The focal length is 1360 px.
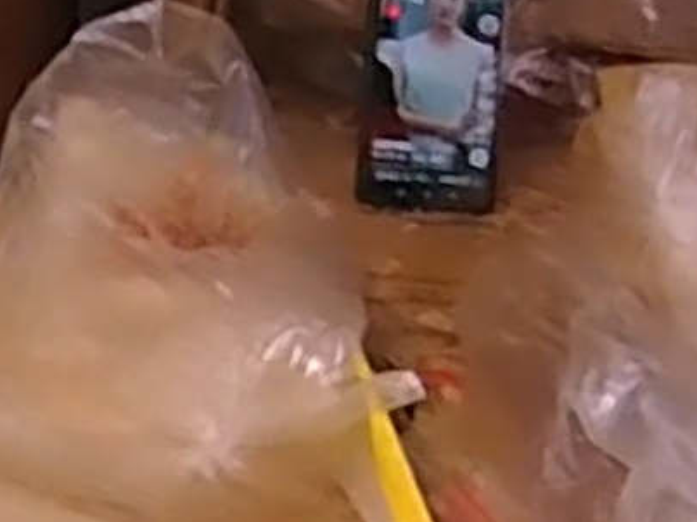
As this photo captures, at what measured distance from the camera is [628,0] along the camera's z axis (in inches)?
31.09

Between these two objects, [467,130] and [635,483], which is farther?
[467,130]

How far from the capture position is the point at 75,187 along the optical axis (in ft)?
2.268

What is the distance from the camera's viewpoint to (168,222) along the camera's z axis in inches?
26.60

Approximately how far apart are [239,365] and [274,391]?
1.7cm

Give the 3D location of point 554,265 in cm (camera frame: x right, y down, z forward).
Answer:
(10.2, 0.2, 68.6)

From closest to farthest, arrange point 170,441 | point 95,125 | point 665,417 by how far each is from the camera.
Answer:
point 170,441 < point 665,417 < point 95,125

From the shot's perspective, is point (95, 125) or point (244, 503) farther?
point (95, 125)

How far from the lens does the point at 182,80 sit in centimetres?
70.9

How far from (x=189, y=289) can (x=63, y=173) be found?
0.154 m

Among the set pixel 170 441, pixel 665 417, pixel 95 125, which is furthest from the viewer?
pixel 95 125

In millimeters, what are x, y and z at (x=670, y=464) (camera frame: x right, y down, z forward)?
(127, 81, 542)

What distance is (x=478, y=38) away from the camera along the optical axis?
753 millimetres

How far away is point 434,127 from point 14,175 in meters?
0.227

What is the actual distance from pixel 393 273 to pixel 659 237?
0.447ft

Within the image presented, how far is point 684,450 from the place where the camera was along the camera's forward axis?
545 mm

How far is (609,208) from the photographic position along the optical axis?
27.24 inches

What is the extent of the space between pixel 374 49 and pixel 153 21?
0.120 m

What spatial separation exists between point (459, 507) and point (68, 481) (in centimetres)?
16.2

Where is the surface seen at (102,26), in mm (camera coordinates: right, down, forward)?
(-128, -122, 710)

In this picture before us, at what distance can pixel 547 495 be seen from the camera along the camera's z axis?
0.539 meters

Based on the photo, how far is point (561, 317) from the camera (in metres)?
0.648
